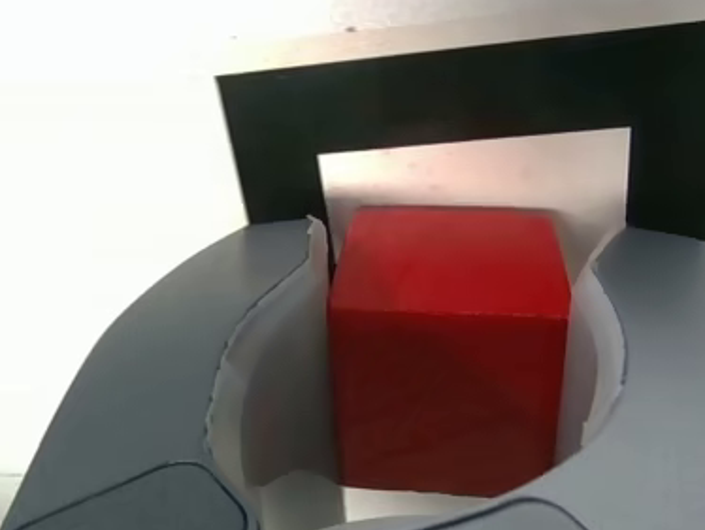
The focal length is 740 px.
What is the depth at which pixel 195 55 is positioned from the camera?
0.146m

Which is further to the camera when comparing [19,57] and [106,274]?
[106,274]

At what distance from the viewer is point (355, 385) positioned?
0.404 ft

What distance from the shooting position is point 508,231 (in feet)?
0.464

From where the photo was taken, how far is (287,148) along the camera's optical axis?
0.501 ft

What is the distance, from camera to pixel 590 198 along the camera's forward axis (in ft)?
0.493

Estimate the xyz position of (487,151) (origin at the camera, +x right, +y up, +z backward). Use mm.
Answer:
(27, 22, -148)

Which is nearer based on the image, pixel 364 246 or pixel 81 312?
pixel 364 246

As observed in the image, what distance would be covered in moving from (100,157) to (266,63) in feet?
0.143

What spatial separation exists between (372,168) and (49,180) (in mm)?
73

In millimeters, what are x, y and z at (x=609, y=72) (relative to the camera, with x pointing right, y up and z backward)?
(47, 35, -138)

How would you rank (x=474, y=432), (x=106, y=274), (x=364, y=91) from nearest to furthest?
(x=474, y=432) < (x=364, y=91) < (x=106, y=274)

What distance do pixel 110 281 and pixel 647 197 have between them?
121 millimetres

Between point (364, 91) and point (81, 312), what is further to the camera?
point (81, 312)

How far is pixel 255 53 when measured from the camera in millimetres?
144

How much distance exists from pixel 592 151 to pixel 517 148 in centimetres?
1.4

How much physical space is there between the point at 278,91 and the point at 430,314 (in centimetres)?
5.9

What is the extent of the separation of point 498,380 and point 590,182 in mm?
51

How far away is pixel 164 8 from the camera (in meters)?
0.142

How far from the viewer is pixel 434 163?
0.150 metres

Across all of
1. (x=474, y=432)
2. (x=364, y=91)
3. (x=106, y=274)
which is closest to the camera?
(x=474, y=432)

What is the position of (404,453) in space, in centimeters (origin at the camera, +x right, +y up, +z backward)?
(0.9, -3.3, -12.8)

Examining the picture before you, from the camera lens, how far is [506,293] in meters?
0.120
